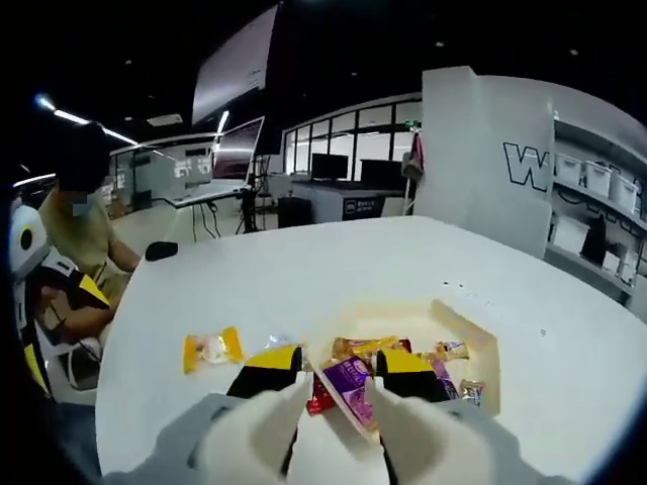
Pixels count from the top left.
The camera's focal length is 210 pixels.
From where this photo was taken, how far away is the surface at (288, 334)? approx. 0.246m
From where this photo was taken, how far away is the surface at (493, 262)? approx. 0.516m
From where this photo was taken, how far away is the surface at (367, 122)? approx. 3.560m
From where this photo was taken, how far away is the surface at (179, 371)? approx. 0.159m
